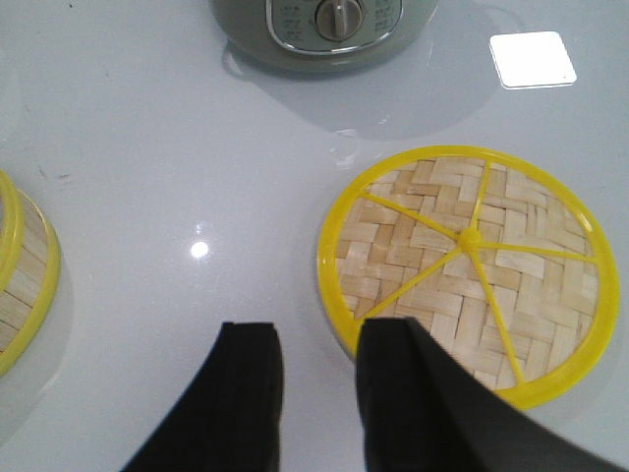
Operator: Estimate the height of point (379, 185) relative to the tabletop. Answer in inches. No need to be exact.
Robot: 1
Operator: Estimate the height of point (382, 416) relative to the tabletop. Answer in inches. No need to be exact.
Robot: 11
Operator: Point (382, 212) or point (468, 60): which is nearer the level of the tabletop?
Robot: point (468, 60)
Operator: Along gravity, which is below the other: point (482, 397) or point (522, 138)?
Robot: point (522, 138)
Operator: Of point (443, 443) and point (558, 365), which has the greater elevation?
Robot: point (443, 443)
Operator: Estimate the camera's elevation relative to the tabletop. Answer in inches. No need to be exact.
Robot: 14
